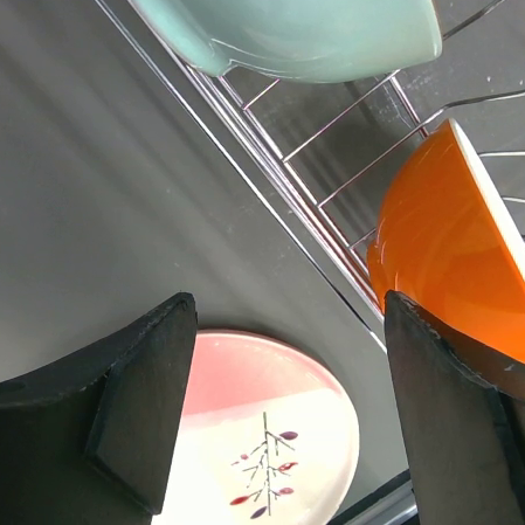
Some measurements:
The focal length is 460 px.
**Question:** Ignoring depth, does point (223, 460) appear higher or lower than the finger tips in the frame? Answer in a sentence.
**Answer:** Point (223, 460) is lower in the frame.

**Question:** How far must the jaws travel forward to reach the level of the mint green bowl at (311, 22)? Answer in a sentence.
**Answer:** Counting only the direction the gripper points, the mint green bowl at (311, 22) is ahead of the jaw tips by 2.3 cm.

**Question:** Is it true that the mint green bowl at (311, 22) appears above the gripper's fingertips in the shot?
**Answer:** Yes.

